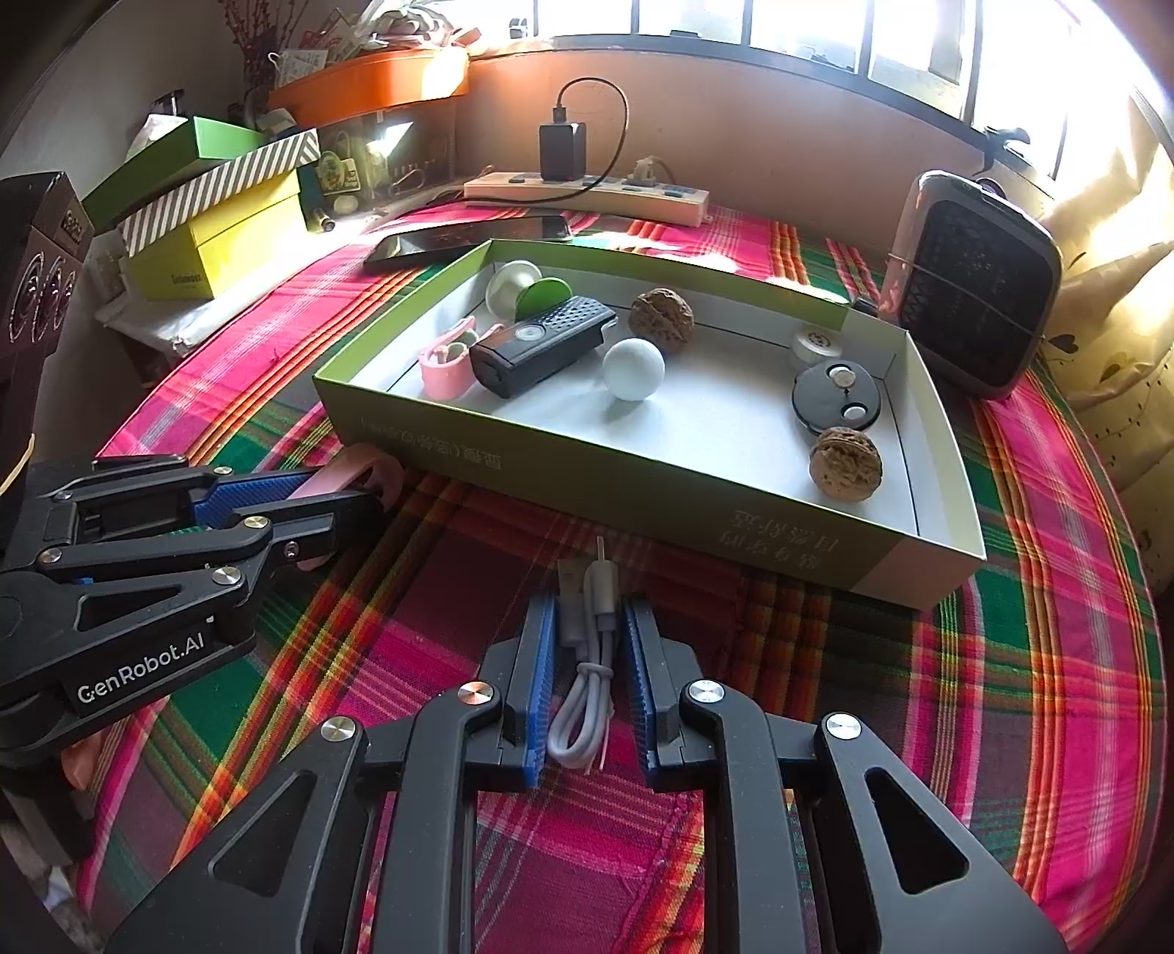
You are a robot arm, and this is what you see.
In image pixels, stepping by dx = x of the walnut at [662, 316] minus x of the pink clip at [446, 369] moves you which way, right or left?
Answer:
right
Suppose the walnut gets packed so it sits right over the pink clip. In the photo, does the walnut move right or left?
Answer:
left
